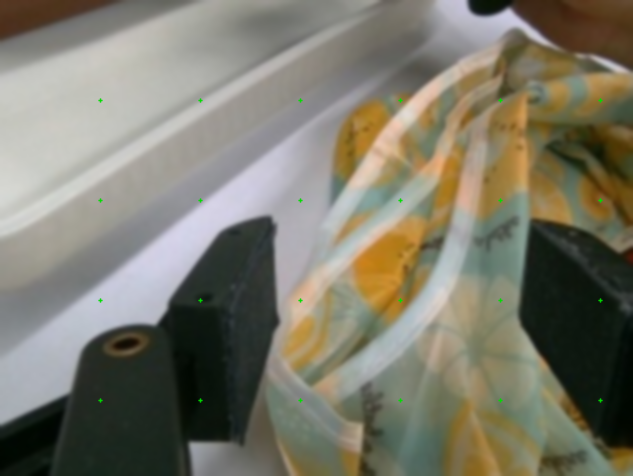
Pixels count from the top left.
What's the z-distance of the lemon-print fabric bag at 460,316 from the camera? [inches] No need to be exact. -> 5 inches
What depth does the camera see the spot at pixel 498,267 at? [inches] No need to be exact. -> 5 inches
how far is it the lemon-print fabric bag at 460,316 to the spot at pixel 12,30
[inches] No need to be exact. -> 7 inches
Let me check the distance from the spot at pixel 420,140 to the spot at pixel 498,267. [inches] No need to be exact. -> 3 inches
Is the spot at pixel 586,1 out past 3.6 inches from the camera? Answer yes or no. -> yes
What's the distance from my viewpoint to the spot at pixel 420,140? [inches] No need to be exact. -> 8 inches
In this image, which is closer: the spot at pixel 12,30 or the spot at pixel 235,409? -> the spot at pixel 235,409
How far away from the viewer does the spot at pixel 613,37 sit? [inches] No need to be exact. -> 9 inches
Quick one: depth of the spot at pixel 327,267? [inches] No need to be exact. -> 6 inches
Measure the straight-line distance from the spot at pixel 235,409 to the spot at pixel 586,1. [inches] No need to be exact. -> 9 inches
